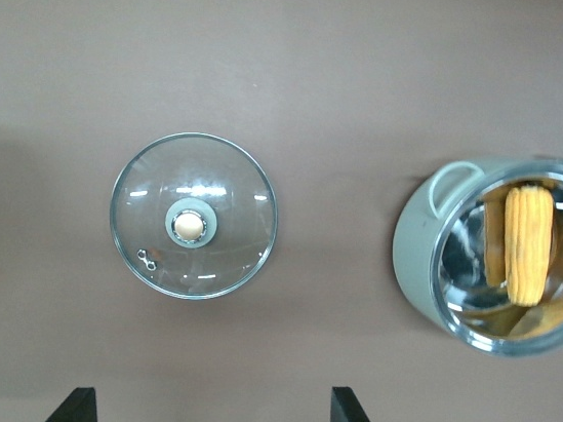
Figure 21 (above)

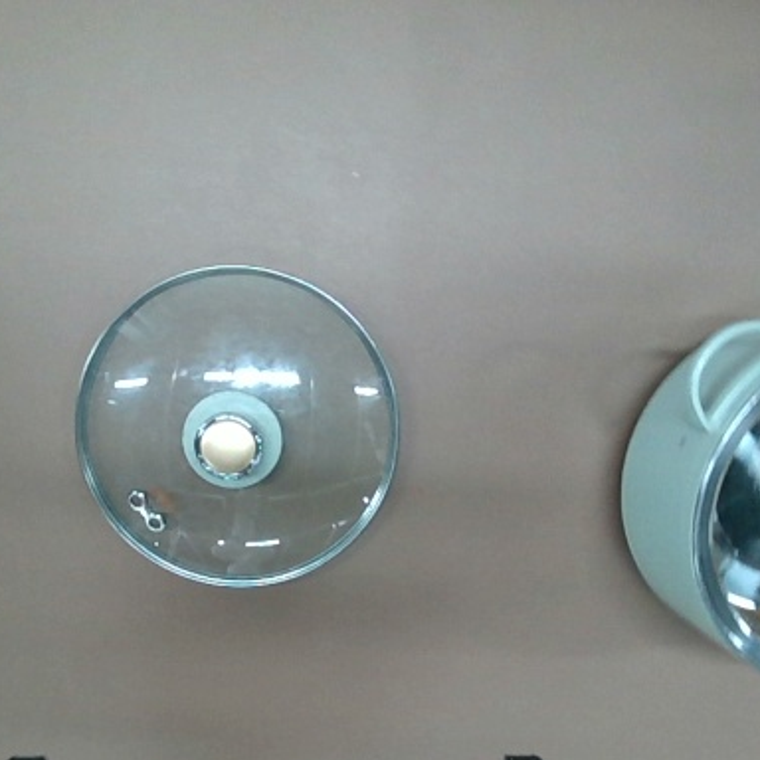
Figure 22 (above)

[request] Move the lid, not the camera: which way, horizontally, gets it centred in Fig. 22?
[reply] right
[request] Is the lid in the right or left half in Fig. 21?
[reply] left
